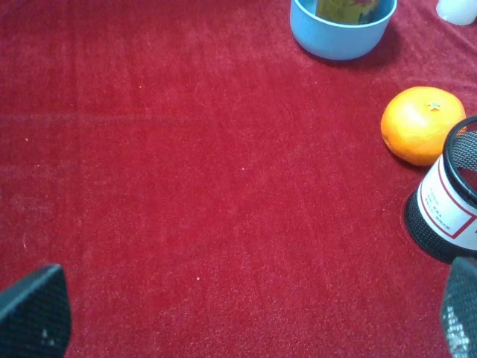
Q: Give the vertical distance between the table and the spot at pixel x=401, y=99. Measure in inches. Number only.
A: 1.7
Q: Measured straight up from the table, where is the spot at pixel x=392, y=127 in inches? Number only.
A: 1.2
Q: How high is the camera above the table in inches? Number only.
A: 14.1
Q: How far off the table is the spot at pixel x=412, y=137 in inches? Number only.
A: 1.5
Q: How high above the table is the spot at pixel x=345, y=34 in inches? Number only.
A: 1.7
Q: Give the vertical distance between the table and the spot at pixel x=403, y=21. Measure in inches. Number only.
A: 0.0
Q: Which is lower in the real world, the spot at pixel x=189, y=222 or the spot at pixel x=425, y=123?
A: spot at pixel x=189, y=222
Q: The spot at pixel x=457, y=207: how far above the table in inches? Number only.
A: 2.8
